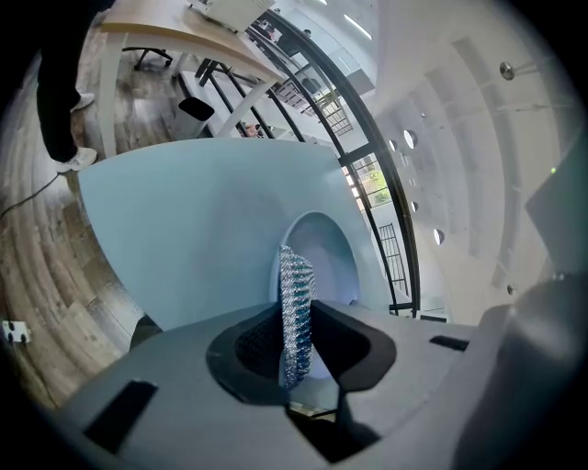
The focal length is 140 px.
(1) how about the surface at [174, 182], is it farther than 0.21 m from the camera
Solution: No
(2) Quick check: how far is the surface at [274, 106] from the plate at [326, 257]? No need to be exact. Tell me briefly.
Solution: 2.75 m
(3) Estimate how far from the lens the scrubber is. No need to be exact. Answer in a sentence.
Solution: I'd say 0.09 m.
